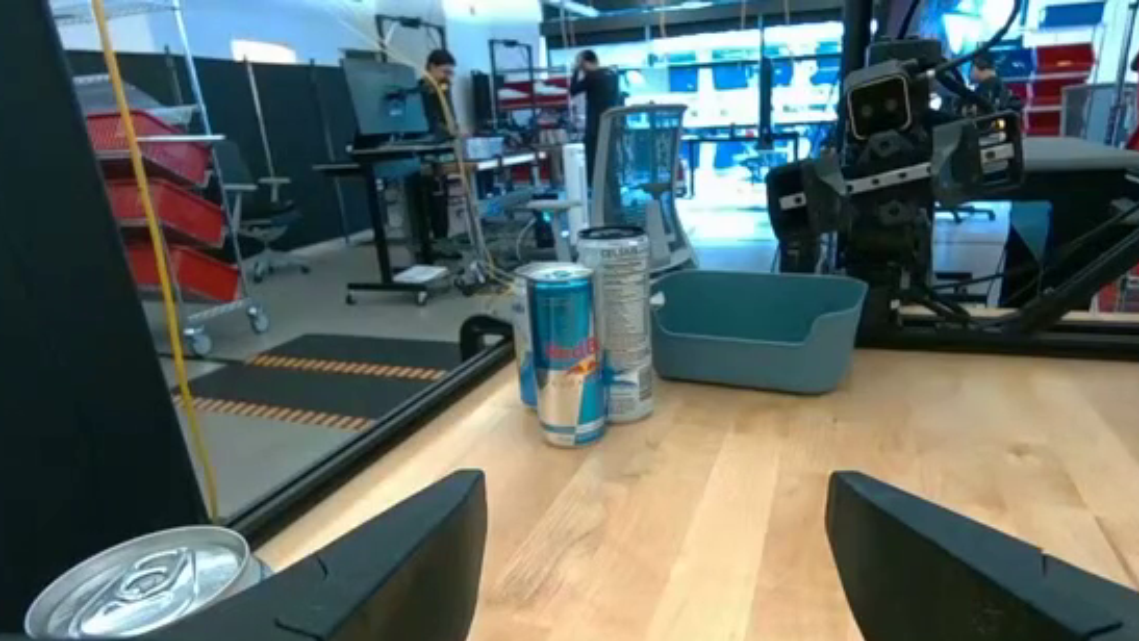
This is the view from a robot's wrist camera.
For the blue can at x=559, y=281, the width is 2 inches.
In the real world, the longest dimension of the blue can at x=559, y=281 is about 6 inches.
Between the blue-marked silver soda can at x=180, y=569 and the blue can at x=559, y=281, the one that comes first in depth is the blue-marked silver soda can.
